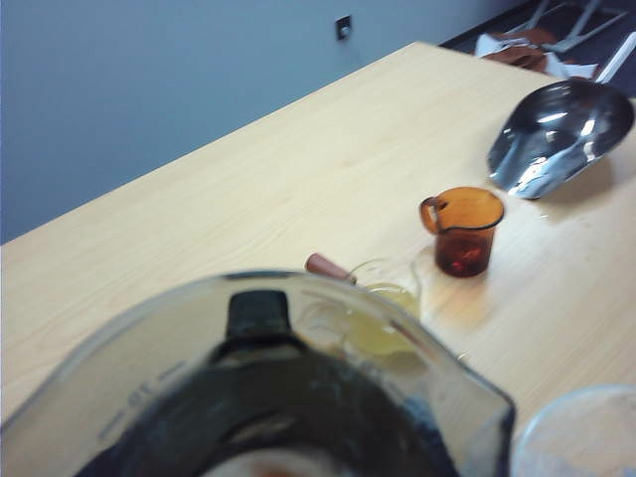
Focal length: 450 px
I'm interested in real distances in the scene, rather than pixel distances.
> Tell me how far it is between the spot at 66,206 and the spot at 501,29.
Estimated: 9.3 ft.
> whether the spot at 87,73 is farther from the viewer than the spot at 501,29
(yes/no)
No
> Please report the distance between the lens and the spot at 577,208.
The depth is 1.5 ft.
